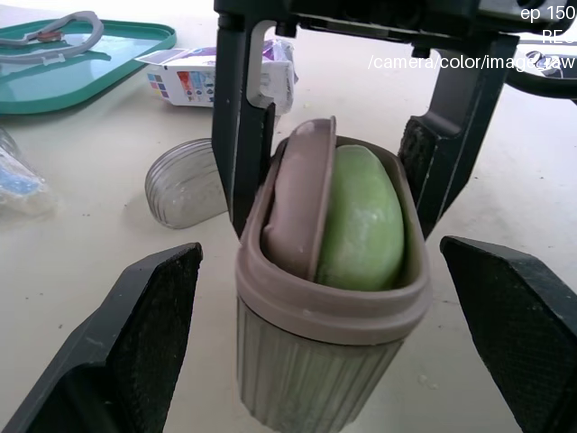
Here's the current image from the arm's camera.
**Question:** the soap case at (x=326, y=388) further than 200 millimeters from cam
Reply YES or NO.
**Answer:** NO

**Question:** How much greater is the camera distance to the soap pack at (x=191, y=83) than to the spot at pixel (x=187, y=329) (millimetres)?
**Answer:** 183 millimeters

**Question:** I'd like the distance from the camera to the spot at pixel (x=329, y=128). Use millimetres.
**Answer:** 93 millimeters

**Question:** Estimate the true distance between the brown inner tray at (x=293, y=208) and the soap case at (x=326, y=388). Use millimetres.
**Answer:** 43 millimeters

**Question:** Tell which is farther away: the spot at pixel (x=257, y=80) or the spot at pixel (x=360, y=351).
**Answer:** The spot at pixel (x=257, y=80)

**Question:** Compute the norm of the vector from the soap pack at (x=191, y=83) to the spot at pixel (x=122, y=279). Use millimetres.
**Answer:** 234 millimeters

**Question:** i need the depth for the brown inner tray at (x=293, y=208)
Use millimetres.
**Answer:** 77 millimeters

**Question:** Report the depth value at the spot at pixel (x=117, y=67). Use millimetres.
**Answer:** 314 millimeters

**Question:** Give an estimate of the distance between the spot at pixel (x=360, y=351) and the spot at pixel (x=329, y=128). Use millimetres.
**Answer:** 55 millimeters

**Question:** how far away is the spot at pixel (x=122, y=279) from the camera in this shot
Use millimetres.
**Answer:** 71 millimeters

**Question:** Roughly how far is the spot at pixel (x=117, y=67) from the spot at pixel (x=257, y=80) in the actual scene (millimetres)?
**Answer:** 281 millimeters

